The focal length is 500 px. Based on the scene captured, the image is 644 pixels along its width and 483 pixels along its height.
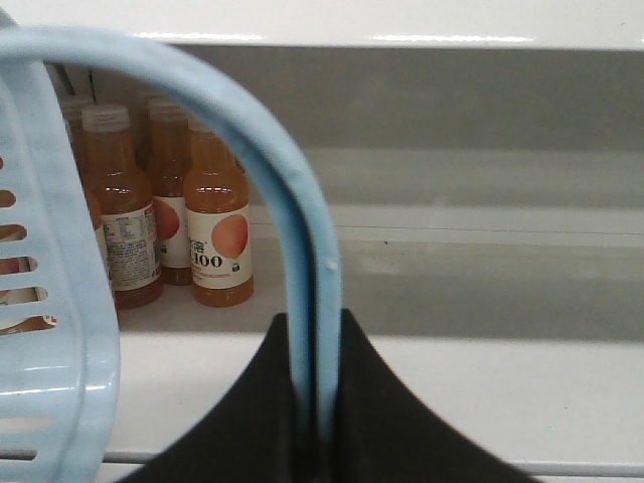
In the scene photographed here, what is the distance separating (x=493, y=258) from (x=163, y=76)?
62.2cm

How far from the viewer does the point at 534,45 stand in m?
0.241

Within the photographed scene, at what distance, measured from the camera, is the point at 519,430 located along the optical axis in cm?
38.5

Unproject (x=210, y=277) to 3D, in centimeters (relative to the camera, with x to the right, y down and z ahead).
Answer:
(-10.4, 6.0, 52.1)

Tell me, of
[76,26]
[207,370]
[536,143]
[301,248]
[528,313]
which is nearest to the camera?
[301,248]

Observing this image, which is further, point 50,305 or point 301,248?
point 50,305

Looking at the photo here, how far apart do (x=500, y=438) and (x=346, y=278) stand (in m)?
0.254

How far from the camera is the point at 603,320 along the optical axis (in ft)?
1.674

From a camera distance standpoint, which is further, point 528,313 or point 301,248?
point 528,313

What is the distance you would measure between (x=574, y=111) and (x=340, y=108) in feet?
0.914

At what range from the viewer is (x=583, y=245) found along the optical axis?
649mm

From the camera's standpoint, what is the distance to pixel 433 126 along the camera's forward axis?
62.7 centimetres

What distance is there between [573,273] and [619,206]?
0.427 feet

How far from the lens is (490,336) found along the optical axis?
19.25 inches

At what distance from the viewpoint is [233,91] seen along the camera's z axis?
0.081m

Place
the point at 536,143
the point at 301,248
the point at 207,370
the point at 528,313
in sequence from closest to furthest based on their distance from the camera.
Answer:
1. the point at 301,248
2. the point at 207,370
3. the point at 528,313
4. the point at 536,143

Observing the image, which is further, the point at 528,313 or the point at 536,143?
the point at 536,143

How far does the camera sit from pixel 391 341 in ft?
1.594

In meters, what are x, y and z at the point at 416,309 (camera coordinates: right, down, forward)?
(0.114, 0.096, 0.535)

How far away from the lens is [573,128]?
61.5cm

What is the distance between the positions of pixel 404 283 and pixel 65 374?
15.71 inches

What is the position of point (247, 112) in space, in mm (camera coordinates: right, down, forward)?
(-10, -18, 81)

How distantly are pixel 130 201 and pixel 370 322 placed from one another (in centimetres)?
27.4
